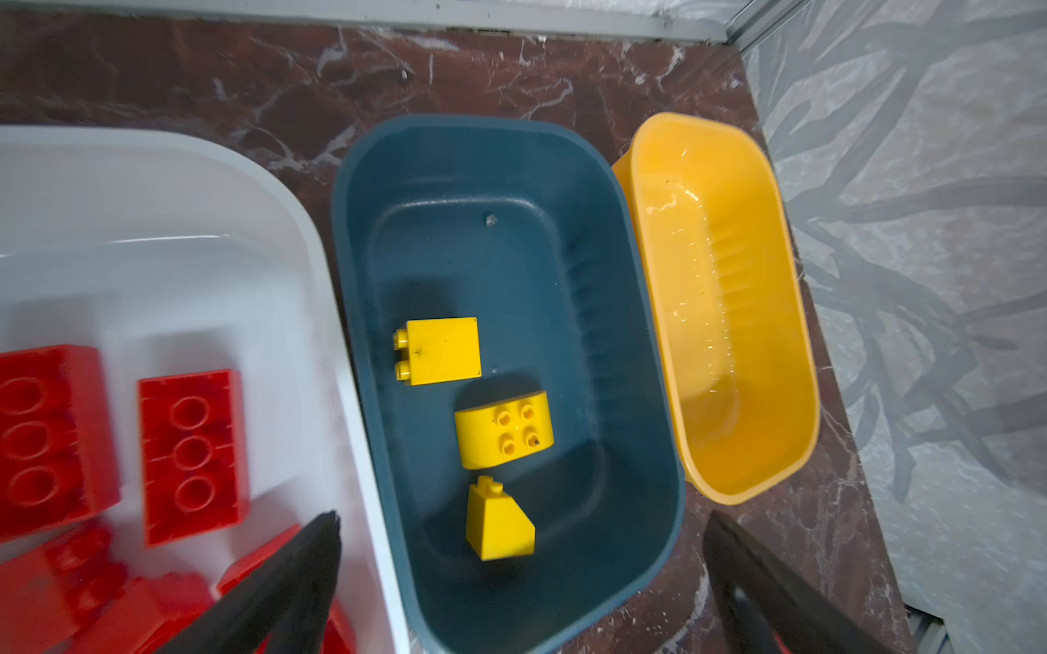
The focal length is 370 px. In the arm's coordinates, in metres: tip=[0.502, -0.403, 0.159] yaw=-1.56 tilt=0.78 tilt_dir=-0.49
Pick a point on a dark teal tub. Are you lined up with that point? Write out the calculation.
Dark teal tub: pixel (595, 284)
Where the gripper would land, going straight down: (418, 463)
Offset right in the picture: about 0.108 m
Offset up in the picture: about 0.106 m
Picture right, in the arm's axes = (cos(yaw), sin(yaw)) = (cos(-1.56), sin(-1.56)) = (0.011, -1.000)
Picture up, in the arm's axes = (-sin(yaw), cos(yaw)) = (1.000, 0.011)
Move = offset right * picture right + offset up * picture up = 0.108 * (0.011, -1.000) + 0.106 * (1.000, 0.011) = (0.107, -0.107) m
New position = tip + move = (0.502, -0.403) + (0.107, -0.107) = (0.609, -0.510) m
Distance to move = sqrt(0.107^2 + (-0.107)^2) = 0.151 m
Lined up (within 0.02 m)? 0.151 >= 0.02, so no
